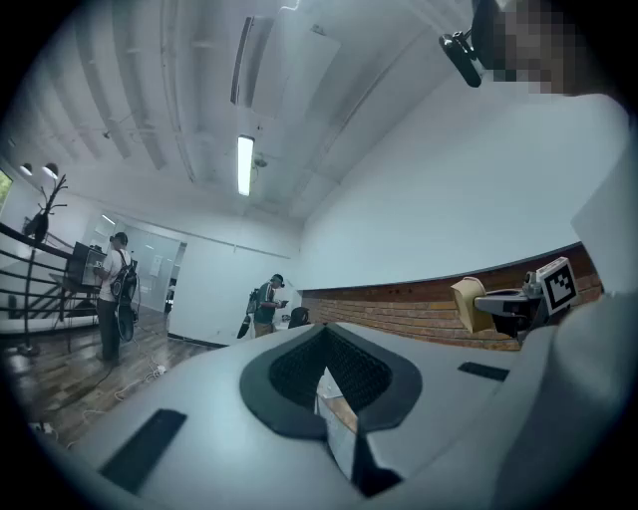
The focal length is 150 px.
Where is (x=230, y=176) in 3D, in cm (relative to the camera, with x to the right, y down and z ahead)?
(-188.4, -159.5, 270.8)

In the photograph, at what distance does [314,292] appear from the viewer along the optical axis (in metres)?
2.67

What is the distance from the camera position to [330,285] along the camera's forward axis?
6.266 feet

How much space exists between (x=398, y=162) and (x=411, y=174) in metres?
0.26

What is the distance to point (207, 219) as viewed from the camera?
279.6 centimetres

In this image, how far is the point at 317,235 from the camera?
2.76 m

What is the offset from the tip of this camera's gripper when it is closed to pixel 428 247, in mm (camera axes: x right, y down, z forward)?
(697, -84, 752)

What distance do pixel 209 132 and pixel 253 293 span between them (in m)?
2.78

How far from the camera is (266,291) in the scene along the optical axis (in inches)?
89.59

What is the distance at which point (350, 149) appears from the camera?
5.905ft

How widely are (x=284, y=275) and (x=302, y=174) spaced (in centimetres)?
213.3

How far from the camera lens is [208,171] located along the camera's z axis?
256.1 centimetres

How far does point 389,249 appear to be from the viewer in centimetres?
117.6

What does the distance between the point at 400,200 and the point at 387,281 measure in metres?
0.69

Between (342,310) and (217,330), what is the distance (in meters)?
2.53

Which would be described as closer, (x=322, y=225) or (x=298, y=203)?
(x=322, y=225)

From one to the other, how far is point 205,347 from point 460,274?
3.74 metres

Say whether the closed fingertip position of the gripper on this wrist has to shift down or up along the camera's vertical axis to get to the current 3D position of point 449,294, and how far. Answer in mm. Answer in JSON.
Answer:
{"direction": "down", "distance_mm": 218}

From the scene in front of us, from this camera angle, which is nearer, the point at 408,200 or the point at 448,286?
the point at 448,286

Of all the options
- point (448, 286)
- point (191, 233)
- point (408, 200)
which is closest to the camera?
point (448, 286)

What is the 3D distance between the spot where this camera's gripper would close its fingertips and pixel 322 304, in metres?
2.31

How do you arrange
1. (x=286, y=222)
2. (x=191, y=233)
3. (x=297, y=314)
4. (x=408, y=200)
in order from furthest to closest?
1. (x=286, y=222)
2. (x=191, y=233)
3. (x=297, y=314)
4. (x=408, y=200)

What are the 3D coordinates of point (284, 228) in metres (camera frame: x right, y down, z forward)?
(-0.860, -0.573, 3.556)

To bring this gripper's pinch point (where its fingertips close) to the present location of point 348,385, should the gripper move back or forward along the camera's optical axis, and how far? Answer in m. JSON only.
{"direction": "back", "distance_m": 0.033}

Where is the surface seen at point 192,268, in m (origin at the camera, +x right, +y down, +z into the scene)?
(-2.565, 0.329, 2.498)

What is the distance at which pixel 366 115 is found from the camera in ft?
4.33

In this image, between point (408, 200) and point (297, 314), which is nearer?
point (408, 200)
